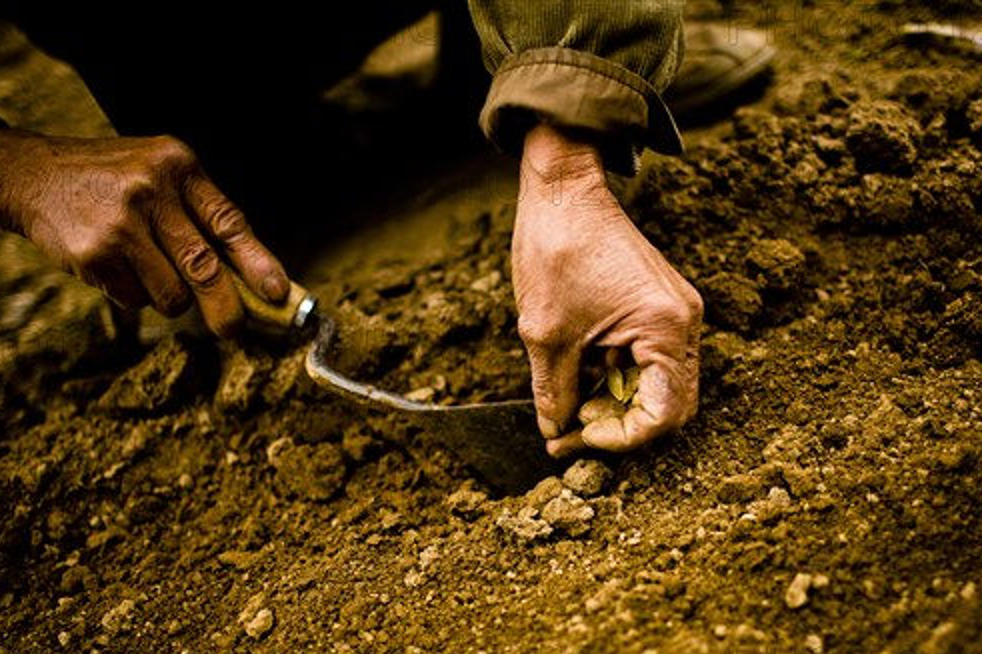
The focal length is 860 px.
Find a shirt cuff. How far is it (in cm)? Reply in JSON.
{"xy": [579, 105], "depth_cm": 46.7}
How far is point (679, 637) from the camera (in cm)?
39.3
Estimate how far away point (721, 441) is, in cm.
48.8
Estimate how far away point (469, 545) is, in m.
0.482
